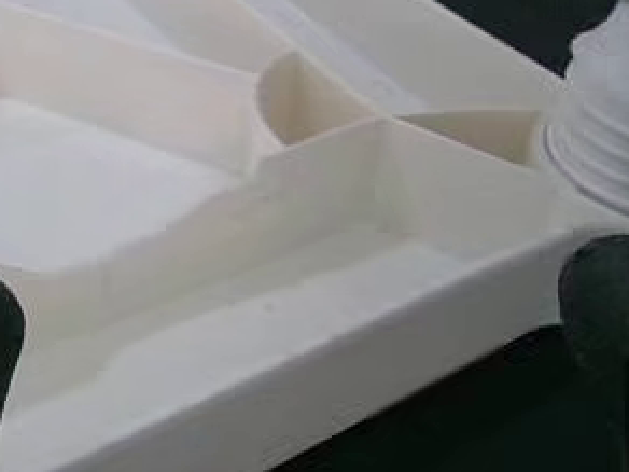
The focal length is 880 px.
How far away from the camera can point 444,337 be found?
17.0 cm

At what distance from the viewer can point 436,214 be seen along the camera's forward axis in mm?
199

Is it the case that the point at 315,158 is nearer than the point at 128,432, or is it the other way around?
the point at 128,432

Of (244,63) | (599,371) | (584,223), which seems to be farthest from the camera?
(244,63)

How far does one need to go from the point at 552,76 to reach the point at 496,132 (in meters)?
0.021

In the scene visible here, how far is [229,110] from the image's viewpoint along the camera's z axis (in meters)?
0.203

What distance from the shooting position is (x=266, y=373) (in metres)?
0.141

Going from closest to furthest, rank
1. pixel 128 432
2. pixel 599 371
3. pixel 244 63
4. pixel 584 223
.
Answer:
pixel 599 371
pixel 128 432
pixel 584 223
pixel 244 63

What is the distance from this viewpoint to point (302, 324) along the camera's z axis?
0.606ft

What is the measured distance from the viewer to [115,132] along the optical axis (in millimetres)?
224

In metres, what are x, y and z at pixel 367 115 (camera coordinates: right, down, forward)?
(0.011, -0.027, 0.194)

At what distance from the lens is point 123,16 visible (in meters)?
0.269

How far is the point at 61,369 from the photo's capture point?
0.165 m

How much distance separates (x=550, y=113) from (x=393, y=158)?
3.4 centimetres

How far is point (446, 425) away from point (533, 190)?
0.050m

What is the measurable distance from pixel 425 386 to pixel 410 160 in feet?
0.159

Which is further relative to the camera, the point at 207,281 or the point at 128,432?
the point at 207,281

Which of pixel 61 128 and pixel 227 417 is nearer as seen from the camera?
pixel 227 417

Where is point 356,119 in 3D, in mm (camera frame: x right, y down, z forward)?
(9, -26, 196)

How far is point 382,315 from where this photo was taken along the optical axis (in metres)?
0.151

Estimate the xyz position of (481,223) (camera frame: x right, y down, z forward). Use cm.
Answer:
(3.5, -0.3, 19.3)

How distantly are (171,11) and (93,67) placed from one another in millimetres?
50

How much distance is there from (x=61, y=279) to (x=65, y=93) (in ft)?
0.257
